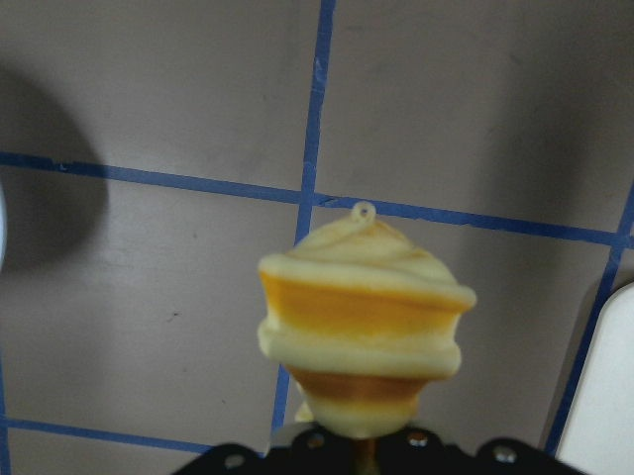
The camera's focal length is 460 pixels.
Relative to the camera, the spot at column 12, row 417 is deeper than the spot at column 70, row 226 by 5.5 centimeters.
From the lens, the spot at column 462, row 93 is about 32.0 centimeters away.
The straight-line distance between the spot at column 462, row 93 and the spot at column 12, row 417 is 46.7 centimeters.
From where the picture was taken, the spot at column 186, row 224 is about 35.4 centimeters away.
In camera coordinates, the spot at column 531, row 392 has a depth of 38.6 centimeters.
